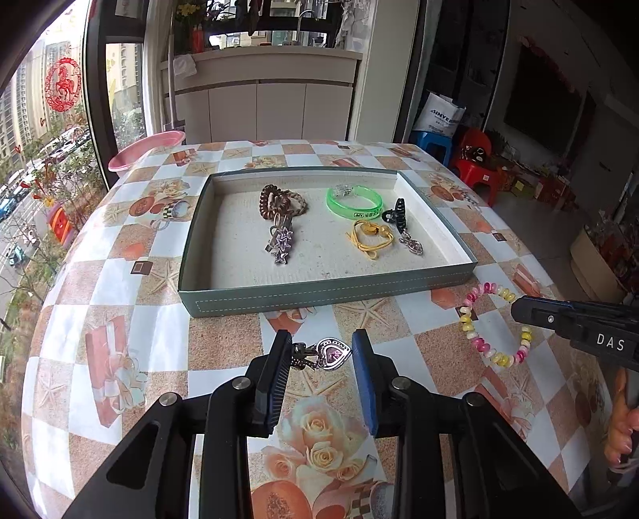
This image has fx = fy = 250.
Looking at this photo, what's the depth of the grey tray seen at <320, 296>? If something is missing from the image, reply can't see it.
Maybe 20.1 centimeters.
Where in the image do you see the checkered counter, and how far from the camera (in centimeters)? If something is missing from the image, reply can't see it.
<132, 247>, 22.8 centimeters
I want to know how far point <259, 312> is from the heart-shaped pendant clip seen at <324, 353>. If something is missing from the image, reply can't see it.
I'd say 9.5 centimeters.
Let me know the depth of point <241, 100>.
The depth is 111.6 centimeters.
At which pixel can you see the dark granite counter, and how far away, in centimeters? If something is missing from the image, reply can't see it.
can't see it
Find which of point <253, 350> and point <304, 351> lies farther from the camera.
The more distant is point <253, 350>.
